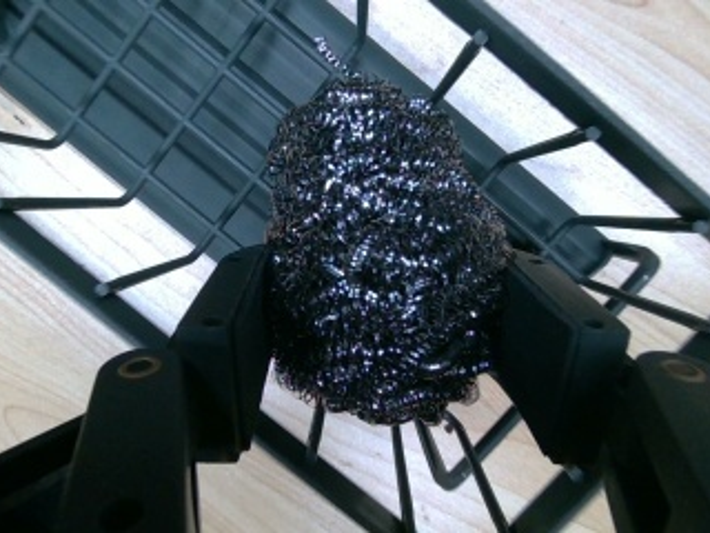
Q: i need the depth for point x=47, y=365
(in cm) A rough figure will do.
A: 20 centimetres
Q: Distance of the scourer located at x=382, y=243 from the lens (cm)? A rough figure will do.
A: 8 centimetres
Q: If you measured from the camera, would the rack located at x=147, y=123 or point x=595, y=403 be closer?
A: Point x=595, y=403
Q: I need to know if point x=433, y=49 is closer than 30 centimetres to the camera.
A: Yep
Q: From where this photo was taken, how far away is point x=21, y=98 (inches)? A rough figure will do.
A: 7 inches
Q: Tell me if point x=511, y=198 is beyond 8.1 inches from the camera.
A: Nope
